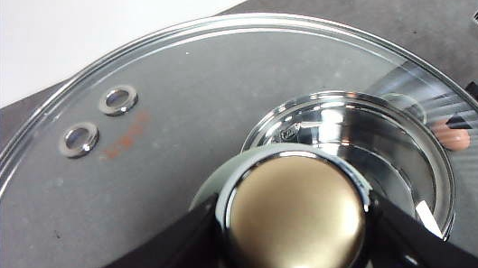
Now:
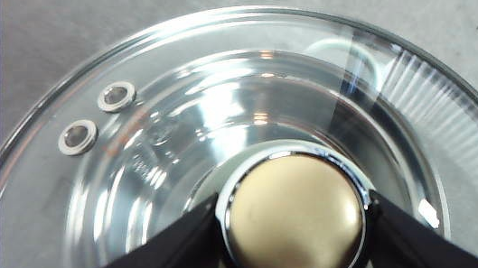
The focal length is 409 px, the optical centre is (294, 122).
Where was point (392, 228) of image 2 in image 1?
on the gripper
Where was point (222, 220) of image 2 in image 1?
moved
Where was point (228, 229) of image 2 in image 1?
moved
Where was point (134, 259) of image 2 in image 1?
on the gripper
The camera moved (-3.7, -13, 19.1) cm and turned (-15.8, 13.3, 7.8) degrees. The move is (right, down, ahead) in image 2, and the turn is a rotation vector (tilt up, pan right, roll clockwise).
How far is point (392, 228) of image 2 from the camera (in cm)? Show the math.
Match in image 1: it moves with the camera, so can't triangulate
Estimated depth ≈ 10.6 cm
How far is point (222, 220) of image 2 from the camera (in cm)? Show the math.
Match in image 1: it moved, so can't triangulate
Estimated depth ≈ 10.9 cm
